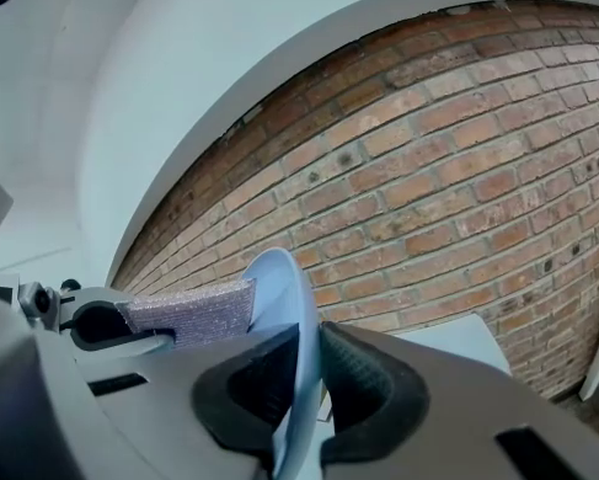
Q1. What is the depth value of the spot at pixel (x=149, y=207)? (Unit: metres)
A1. Around 0.64 metres.

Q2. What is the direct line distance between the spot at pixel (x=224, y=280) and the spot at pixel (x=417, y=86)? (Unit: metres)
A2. Around 0.80 metres.

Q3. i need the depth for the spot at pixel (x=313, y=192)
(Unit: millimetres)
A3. Around 436 millimetres.

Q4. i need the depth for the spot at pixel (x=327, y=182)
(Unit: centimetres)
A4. Around 42 centimetres.

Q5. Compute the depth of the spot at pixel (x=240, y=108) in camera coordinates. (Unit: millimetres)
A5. Around 387 millimetres.

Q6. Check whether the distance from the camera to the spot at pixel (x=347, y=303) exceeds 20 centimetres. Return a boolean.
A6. True

